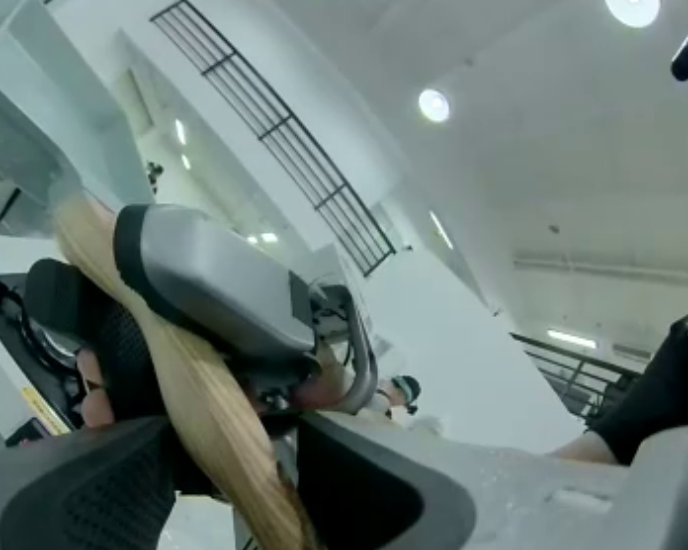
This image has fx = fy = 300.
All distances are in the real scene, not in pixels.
Q: What's the distance between the spot at 240,95 and the spot at 196,34?
A: 147 centimeters.
Q: For the spot at 422,131 and the spot at 503,111, whose distance to the camera is larger?
A: The spot at 422,131.
Q: Looking at this photo, what's the depth of the spot at 435,78?
A: 461 centimeters.
Q: Work out how much farther the spot at 131,90 lies from the camera than the spot at 196,34 does.
A: 60 centimeters.
Q: Can you tell how far the spot at 240,95 is from the camera?
A: 434 centimeters.
Q: How far is the spot at 422,131 located from the spot at 131,90?
A: 589 centimeters.
Q: Please report the distance between the lens and the spot at 200,179.
A: 567 centimeters.
Q: What is the distance between the spot at 503,111 and the spot at 200,179, measured point to point?
A: 574 centimeters.
